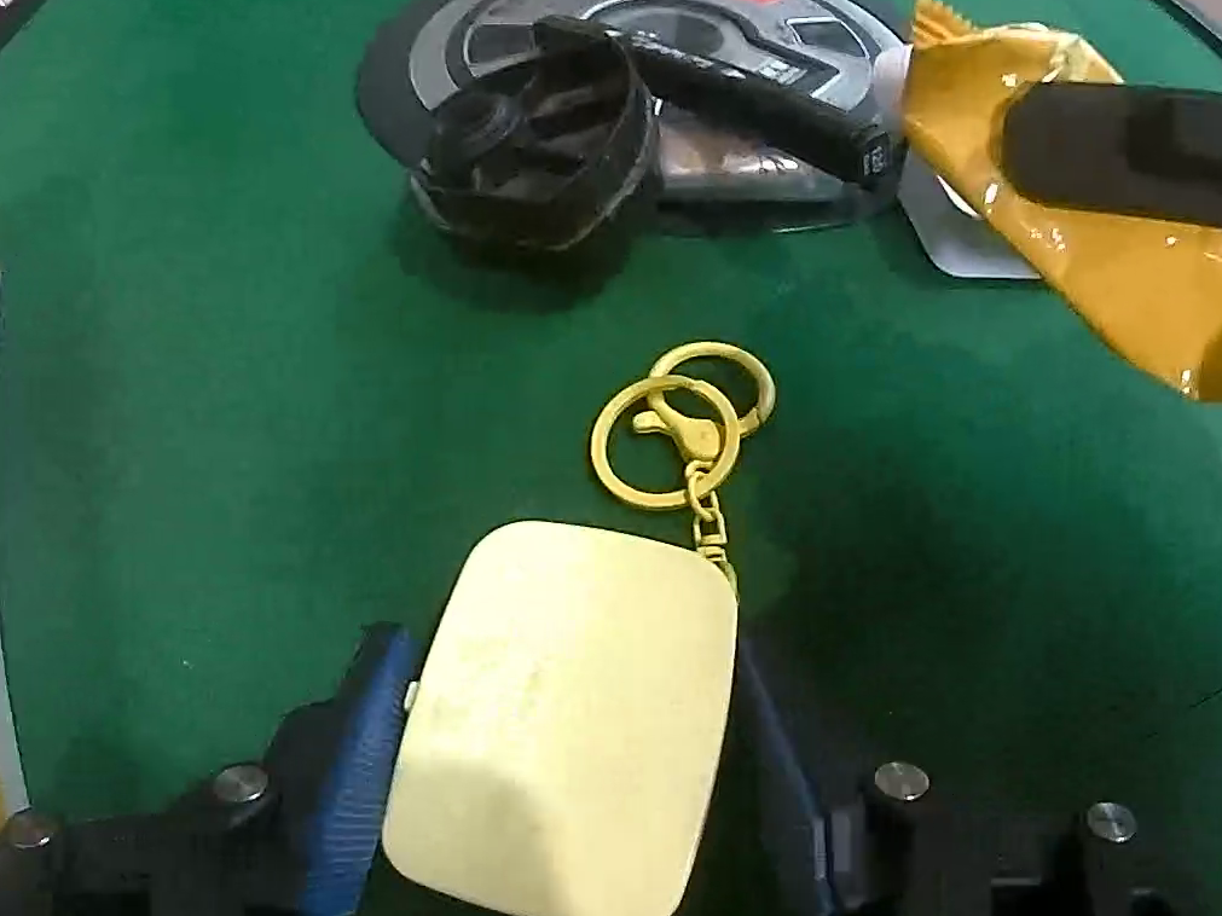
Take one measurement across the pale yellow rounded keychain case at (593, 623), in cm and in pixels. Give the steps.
Actual span ≈ 4.4 cm
Opposite edges: (451, 593), (732, 654)
Apparent span = √((732 - 451)² + (654 - 593)²) = 288 px
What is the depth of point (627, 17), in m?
0.268
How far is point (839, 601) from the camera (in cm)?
14.1
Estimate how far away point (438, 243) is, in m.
0.201
